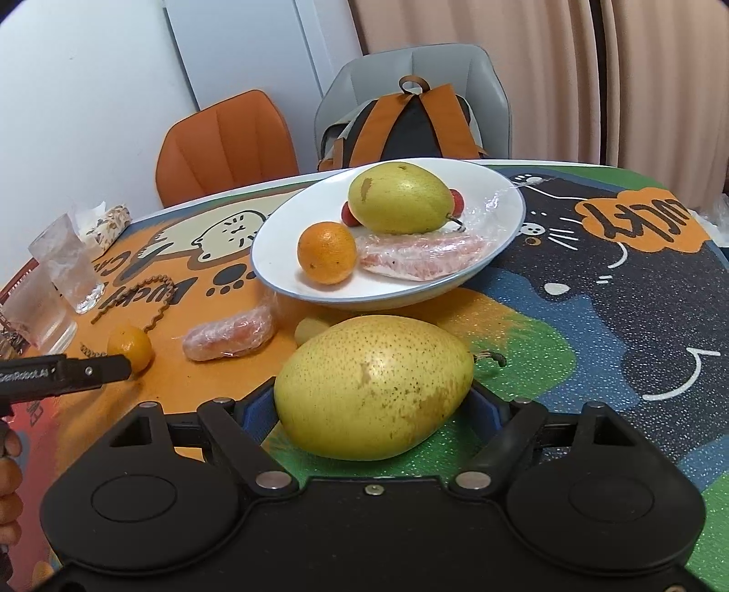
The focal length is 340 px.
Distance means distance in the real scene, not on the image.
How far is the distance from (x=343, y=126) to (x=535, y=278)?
0.656m

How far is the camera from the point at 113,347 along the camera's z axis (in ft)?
0.659

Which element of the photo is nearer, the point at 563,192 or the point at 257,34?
the point at 563,192

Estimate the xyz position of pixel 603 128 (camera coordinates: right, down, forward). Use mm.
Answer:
(987, -741, 1078)

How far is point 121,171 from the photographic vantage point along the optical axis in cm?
76.2

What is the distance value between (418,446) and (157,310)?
0.928 ft

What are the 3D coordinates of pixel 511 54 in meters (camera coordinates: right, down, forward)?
(0.542, -0.970, 1.000)

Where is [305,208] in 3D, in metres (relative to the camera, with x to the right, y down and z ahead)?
(-0.063, -0.083, 0.299)

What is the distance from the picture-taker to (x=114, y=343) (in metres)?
0.202

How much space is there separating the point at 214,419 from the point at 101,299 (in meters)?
0.427

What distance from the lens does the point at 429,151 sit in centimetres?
59.1

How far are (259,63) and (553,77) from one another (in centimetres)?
111.8

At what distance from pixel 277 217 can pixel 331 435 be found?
8.69 inches

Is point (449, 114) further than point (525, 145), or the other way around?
point (525, 145)

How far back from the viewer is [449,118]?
1.896 feet

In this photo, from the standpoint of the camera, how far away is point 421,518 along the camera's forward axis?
0.157ft

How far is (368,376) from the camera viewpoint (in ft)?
0.352

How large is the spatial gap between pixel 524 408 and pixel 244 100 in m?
1.139

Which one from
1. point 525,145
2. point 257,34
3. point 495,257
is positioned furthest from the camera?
point 525,145

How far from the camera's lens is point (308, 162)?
41.14 inches

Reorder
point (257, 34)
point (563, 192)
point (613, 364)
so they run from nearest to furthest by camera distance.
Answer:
point (613, 364) < point (563, 192) < point (257, 34)

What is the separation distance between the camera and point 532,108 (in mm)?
1131
